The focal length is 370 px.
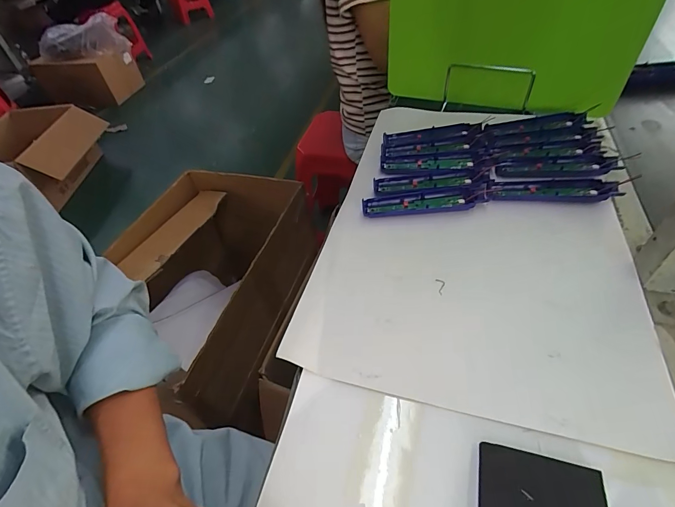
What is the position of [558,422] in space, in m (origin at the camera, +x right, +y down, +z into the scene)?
(0.197, 0.150, 0.327)

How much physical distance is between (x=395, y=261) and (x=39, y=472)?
375 mm

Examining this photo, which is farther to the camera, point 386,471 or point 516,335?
point 516,335

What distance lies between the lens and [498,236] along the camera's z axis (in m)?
0.476

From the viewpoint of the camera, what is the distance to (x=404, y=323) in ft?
1.319

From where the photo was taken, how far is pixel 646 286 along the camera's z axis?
16.43 inches

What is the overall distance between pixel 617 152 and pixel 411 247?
0.381 metres

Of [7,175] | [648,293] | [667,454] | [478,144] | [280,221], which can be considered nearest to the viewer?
[7,175]

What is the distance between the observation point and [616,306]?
1.302ft

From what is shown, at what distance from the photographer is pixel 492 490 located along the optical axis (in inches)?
11.71

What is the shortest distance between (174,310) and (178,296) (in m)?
0.044

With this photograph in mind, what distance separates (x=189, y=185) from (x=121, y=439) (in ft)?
2.806

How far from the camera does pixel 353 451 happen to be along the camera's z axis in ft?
1.066

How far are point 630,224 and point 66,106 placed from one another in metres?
2.671

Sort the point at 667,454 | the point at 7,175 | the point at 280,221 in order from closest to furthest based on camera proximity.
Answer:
1. the point at 7,175
2. the point at 667,454
3. the point at 280,221

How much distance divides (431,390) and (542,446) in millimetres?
99

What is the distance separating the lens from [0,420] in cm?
22.1

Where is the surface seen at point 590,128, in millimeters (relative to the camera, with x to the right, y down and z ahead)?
(433, -213, 627)

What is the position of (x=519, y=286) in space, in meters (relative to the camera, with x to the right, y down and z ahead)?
(0.212, 0.039, 0.425)

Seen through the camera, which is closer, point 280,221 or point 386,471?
point 386,471

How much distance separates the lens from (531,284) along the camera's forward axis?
1.400 feet

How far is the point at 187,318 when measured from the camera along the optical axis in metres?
0.888

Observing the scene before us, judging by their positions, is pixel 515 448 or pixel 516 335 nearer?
pixel 515 448
